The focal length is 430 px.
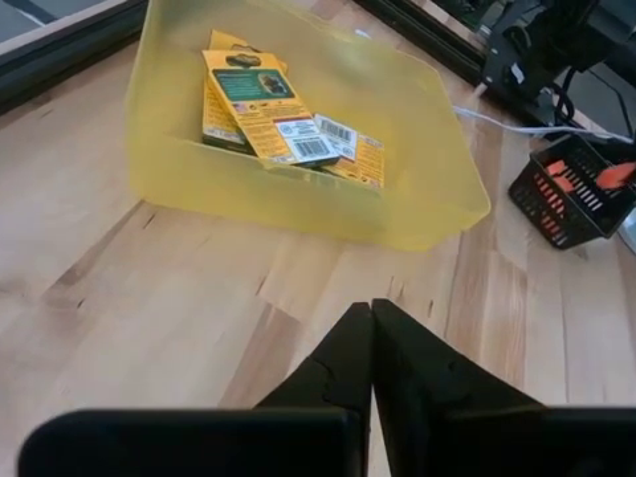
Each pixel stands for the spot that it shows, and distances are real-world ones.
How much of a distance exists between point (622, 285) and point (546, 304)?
15.5 centimetres

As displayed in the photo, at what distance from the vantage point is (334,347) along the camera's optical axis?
0.076 meters

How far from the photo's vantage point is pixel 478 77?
1.941 ft

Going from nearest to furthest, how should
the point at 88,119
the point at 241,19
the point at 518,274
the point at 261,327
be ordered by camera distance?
the point at 261,327 < the point at 88,119 < the point at 241,19 < the point at 518,274

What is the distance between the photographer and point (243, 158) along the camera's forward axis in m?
0.243

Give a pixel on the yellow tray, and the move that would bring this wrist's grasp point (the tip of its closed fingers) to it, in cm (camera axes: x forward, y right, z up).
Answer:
[304, 146], offset (22.6, -2.5, 9.2)

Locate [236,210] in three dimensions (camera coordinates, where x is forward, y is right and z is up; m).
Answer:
(0.287, -0.054, 0.019)

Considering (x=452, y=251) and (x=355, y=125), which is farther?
(x=355, y=125)

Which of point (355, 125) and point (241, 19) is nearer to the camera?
point (241, 19)

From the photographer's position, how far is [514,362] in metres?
0.335

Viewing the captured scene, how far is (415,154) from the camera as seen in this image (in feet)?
1.353

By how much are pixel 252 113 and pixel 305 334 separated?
17.2 cm

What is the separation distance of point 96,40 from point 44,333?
22.2 cm

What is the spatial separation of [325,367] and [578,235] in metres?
0.449

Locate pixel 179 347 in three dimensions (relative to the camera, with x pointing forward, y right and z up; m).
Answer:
(0.233, -0.075, -0.059)

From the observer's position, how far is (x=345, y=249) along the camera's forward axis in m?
0.325

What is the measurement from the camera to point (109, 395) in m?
0.207

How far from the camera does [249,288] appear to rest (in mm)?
272
